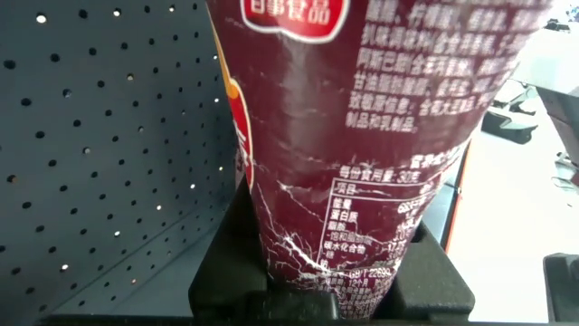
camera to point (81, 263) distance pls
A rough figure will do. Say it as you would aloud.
Two hundred sixty millimetres.
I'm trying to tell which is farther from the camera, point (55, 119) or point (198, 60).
Point (198, 60).
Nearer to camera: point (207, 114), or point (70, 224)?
Point (70, 224).
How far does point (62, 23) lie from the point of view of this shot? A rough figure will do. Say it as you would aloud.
One hundred ninety-two millimetres.
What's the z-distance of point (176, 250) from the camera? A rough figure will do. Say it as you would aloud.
Three hundred sixty-nine millimetres.
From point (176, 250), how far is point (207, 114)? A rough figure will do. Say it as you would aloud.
One hundred seventy-three millimetres.
